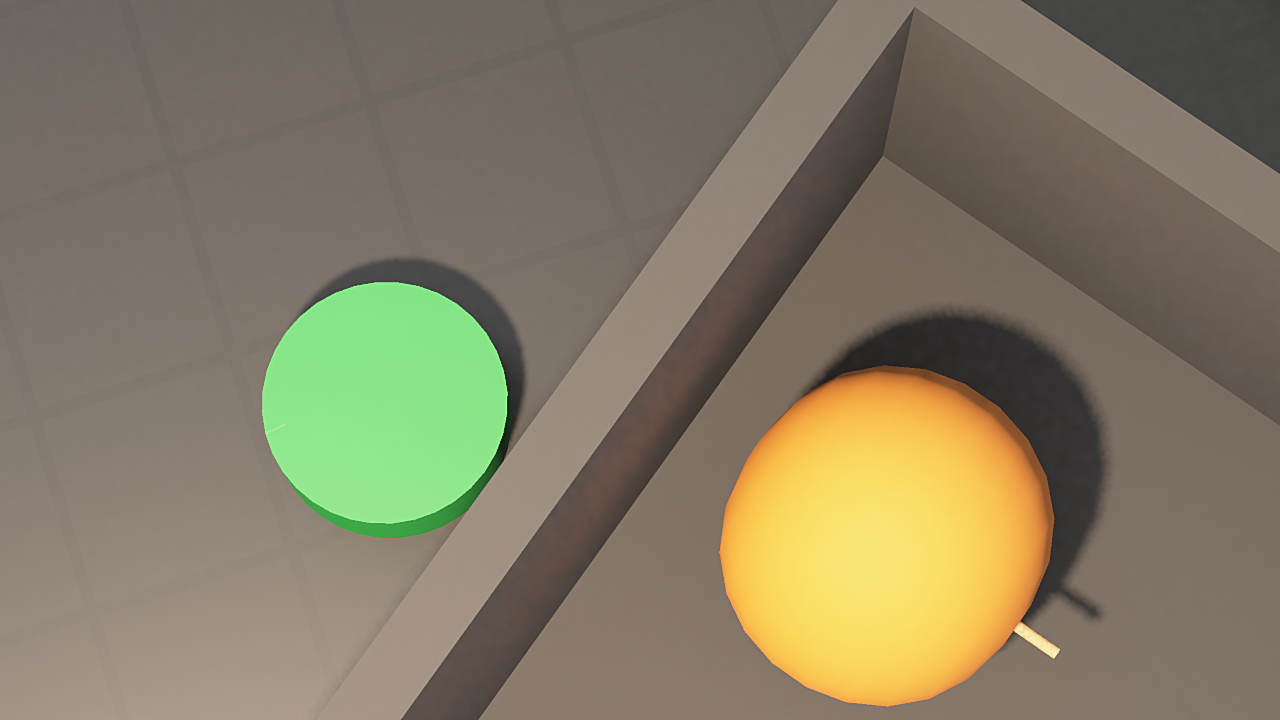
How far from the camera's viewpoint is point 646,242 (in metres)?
0.853

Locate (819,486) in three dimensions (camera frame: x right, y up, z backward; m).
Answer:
(0.036, -0.026, -0.771)

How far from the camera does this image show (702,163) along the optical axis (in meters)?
0.857

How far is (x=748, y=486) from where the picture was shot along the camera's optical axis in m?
0.786

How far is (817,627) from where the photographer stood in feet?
2.539

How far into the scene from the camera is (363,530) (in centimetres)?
83.4

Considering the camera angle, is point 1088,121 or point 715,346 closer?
point 1088,121

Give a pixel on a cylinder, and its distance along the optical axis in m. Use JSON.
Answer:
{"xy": [387, 409], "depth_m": 0.825}

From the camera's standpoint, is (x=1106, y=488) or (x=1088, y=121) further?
(x=1106, y=488)

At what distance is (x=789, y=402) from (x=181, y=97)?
15.4 cm

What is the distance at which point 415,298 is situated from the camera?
2.721 ft

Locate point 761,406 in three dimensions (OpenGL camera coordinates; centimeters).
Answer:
(2.7, -1.0, -84.3)

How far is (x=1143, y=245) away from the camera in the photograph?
784 mm

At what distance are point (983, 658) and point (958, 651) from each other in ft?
0.039

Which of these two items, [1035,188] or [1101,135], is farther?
[1035,188]

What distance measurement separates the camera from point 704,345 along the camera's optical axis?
775mm

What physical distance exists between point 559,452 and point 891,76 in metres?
0.113

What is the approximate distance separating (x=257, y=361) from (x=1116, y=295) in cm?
19.0
